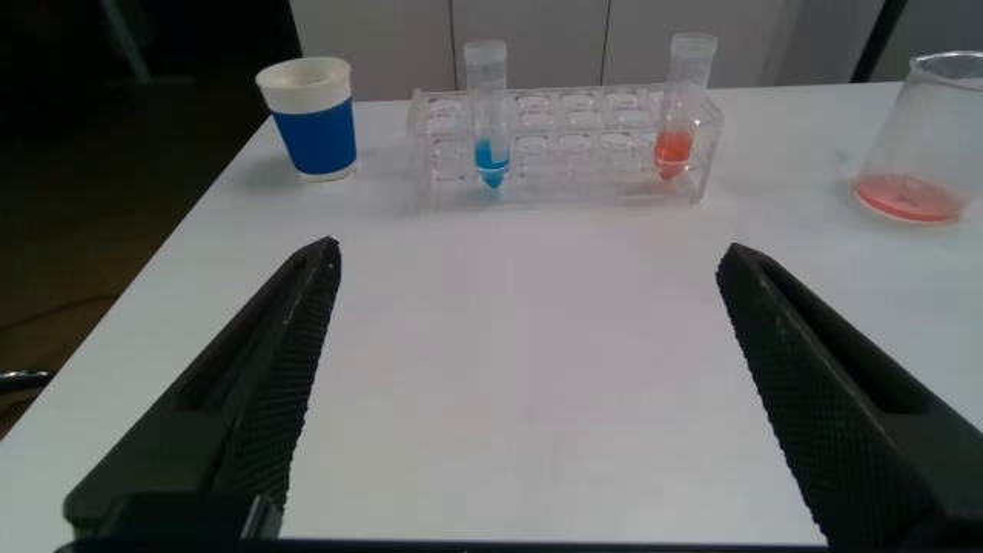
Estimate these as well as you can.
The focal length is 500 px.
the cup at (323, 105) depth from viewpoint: 16 inches
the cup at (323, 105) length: 4 inches
